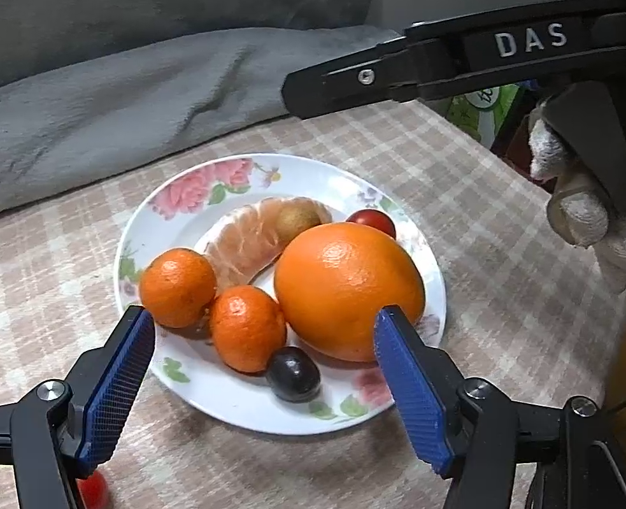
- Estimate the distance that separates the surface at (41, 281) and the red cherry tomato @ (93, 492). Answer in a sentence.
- Measured point to point, the surface at (41, 281) and the red cherry tomato @ (93, 492) are 131 millimeters apart.
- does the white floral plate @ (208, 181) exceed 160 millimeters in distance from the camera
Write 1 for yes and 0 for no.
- 1
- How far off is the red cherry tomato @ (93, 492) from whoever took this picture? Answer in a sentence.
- The red cherry tomato @ (93, 492) appears at a camera distance of 123 millimeters.
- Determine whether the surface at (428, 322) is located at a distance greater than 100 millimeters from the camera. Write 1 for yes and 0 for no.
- 1
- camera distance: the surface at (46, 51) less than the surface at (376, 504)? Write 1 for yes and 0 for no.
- 0
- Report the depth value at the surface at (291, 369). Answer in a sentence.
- The z-distance from the camera to the surface at (291, 369) is 159 millimeters.
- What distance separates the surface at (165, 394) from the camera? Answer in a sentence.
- Along the camera's viewing axis, the surface at (165, 394) is 176 millimeters out.
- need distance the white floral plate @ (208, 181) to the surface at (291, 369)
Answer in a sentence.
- The surface at (291, 369) lies at a distance from the white floral plate @ (208, 181) of about 134 millimeters.
